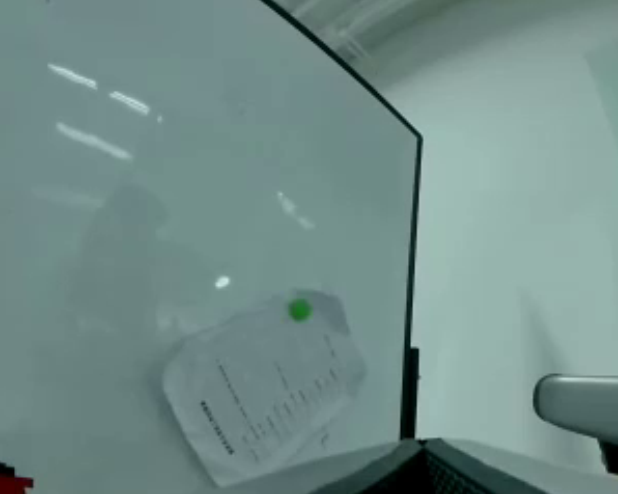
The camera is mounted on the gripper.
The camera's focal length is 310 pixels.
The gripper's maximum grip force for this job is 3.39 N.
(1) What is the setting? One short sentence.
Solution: It is an indoor space with a glossy whiteboard by a pale wall.
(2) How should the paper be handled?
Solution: Gently, without tearing it
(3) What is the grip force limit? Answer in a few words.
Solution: 3.39 N
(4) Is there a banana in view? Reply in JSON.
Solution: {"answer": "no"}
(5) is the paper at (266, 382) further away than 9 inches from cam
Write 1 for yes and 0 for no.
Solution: 1
